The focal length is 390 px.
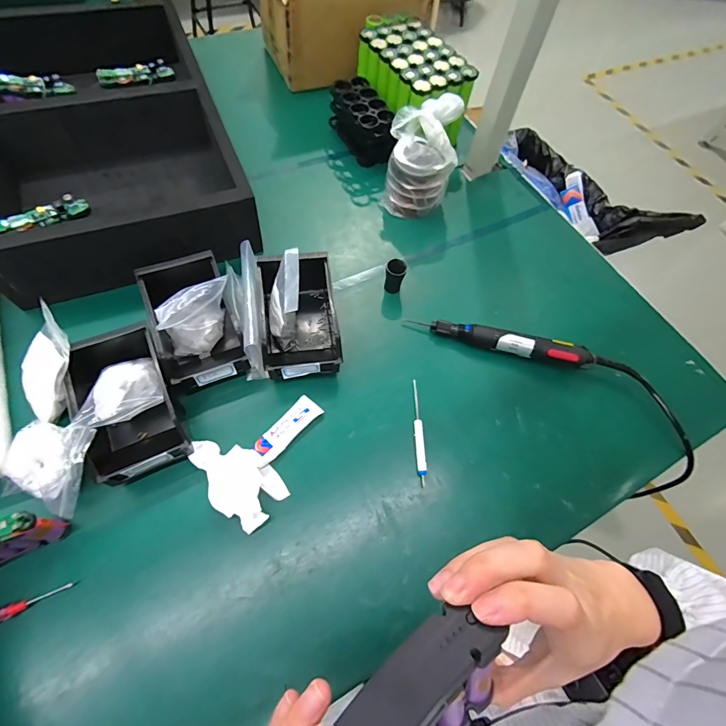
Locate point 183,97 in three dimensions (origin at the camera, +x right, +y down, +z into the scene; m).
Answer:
(-0.307, -0.453, 0.664)

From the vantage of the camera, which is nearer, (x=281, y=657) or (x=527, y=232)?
(x=281, y=657)

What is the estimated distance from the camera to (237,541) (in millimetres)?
464

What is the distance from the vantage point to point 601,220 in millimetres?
1035

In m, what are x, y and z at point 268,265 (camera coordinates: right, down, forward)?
(-0.137, -0.142, 0.564)

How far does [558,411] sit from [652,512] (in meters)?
1.12

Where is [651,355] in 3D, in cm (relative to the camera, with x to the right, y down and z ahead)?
(47.1, -1.3, 63.5)

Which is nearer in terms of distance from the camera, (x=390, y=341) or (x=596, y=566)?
(x=596, y=566)

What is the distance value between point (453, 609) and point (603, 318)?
0.62 metres

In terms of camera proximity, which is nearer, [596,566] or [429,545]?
[596,566]

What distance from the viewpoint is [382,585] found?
1.476ft

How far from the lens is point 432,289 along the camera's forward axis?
2.193ft

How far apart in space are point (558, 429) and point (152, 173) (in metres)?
0.81

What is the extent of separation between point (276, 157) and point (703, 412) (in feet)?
2.89

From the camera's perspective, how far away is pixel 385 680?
6.83 inches

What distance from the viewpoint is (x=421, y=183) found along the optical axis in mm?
672

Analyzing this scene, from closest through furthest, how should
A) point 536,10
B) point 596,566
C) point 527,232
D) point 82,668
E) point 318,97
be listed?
point 596,566
point 82,668
point 536,10
point 527,232
point 318,97

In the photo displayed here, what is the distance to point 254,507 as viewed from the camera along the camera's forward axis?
459 mm

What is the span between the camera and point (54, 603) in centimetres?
43.2

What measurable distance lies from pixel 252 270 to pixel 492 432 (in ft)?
1.34

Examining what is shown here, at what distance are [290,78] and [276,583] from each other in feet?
3.17

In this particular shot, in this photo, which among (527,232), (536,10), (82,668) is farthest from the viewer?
(527,232)

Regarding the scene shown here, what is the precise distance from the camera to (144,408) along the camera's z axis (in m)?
0.43
